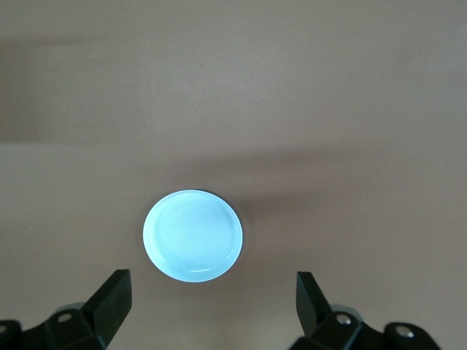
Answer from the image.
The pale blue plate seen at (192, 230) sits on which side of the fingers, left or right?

left

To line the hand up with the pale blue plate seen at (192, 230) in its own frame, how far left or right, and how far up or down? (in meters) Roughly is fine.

left by 0.07; down by 0.09

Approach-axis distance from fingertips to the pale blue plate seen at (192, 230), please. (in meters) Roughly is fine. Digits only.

0.37

